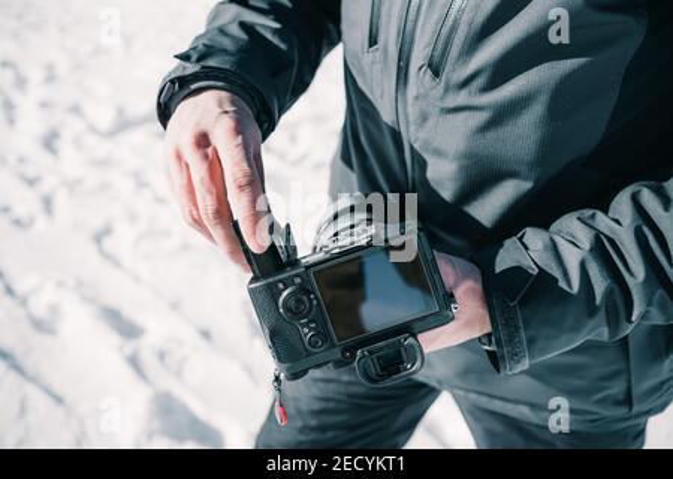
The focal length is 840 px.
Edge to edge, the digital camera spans 14 centimeters.
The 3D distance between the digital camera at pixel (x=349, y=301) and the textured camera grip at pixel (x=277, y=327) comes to 5 centimeters.
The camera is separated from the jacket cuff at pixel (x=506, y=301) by 56 centimeters.
